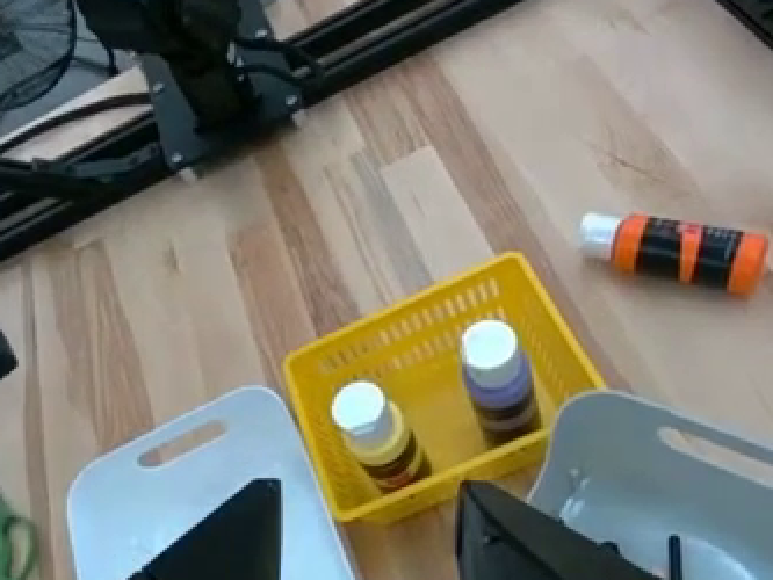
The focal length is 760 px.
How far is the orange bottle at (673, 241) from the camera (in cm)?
43.2
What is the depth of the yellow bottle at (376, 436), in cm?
37.4
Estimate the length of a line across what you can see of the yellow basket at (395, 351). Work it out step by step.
True span ~ 15.3 cm
Edges: (309, 449), (573, 336)
Apparent span = sqrt((573 - 309)**2 + (449 - 336)**2) = 287 px
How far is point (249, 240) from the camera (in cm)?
59.3
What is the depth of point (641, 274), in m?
0.460
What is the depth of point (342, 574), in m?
0.433
